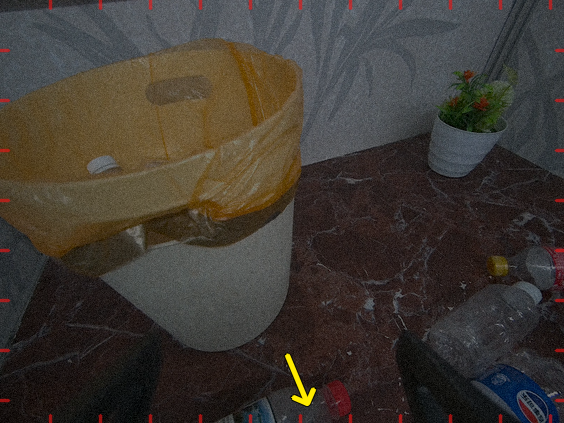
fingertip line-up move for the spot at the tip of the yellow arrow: right 33 millimeters, down 200 millimeters
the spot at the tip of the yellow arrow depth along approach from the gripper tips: 80 millimeters
